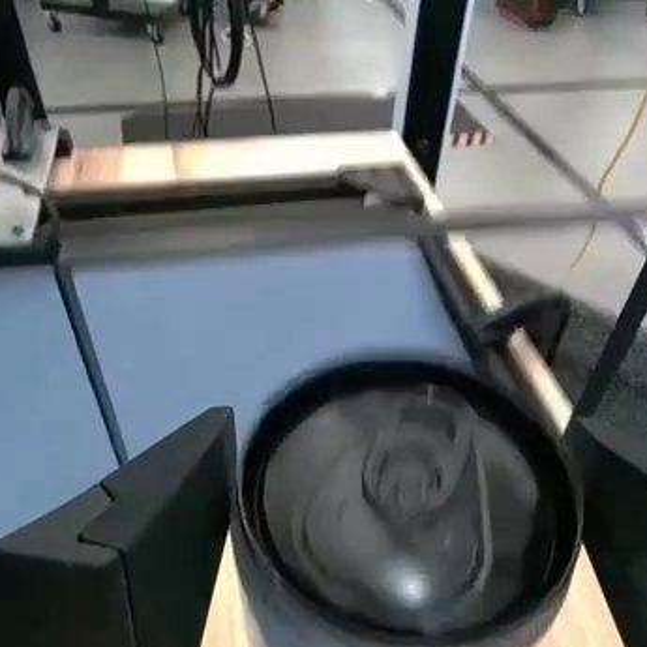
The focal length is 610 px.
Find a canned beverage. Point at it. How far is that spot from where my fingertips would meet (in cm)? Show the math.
Where the fingertips would meet: at (411, 445), depth: about 10.9 cm
Canned beverage: at (409, 496), depth: about 9.0 cm
Forward = object depth - fingertip depth = 9.0 - 10.9 = -1.9 cm
Right of the fingertips: about -0.2 cm
Down from the fingertips: about 0.4 cm
Distance = sqrt(forward^2 + right^2 + down^2) = sqrt((-1.9)^2 + (-0.2)^2 + 0.4^2) = 2.0 cm
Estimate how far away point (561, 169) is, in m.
2.381
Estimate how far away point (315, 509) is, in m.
0.092
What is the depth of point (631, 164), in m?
2.444
